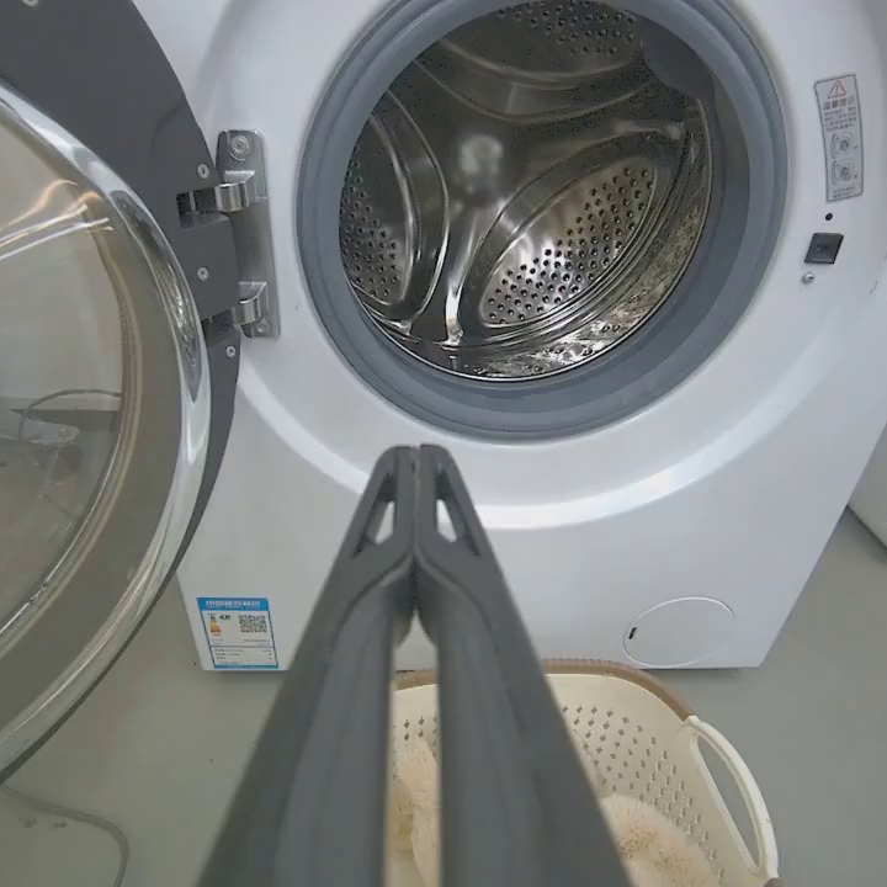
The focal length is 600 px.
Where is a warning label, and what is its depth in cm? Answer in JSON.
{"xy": [840, 88], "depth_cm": 36.7}
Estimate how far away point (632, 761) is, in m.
0.501
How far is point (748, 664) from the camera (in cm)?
64.5
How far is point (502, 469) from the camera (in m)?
0.515
